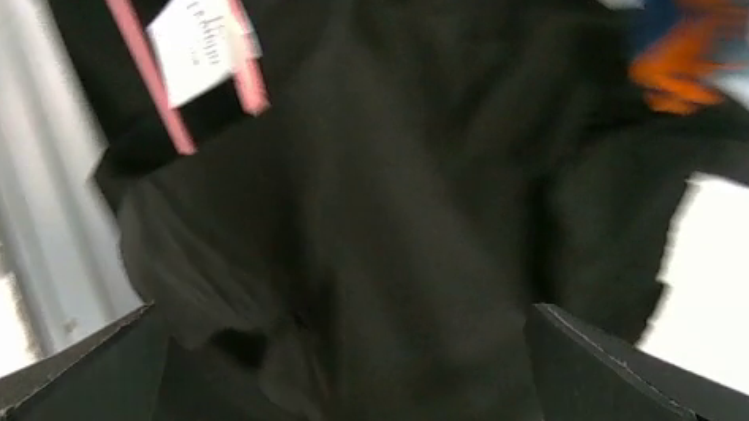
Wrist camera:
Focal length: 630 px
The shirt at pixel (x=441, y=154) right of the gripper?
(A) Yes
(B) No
(A) Yes
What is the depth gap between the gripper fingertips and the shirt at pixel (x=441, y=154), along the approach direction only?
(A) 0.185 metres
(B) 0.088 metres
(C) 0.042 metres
(A) 0.185 metres
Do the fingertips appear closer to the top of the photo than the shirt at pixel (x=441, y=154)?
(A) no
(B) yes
(A) no
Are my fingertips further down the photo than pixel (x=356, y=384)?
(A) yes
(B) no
(B) no
